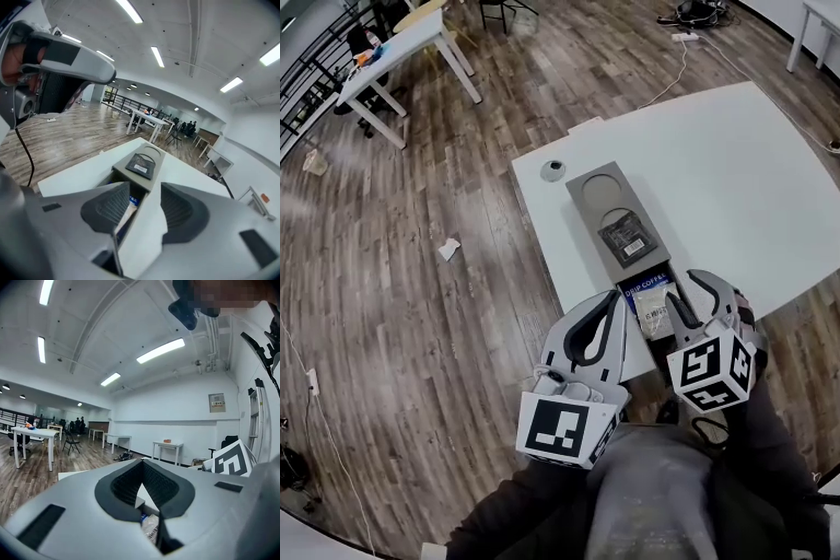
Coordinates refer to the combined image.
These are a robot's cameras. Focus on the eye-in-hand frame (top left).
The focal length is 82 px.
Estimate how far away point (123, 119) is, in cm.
353.5
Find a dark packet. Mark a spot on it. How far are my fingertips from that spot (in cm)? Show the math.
Where the fingertips would meet: at (140, 180), depth: about 10.7 cm
Dark packet: at (141, 163), depth: about 24.3 cm
Forward = object depth - fingertip depth = 24.3 - 10.7 = 13.6 cm
Right of the fingertips: about -0.5 cm
Down from the fingertips: about 1.3 cm
Total distance = sqrt(forward^2 + right^2 + down^2) = sqrt(13.6^2 + (-0.5)^2 + 1.3^2) = 13.7 cm
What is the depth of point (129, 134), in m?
2.449
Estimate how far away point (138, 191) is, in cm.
19.3
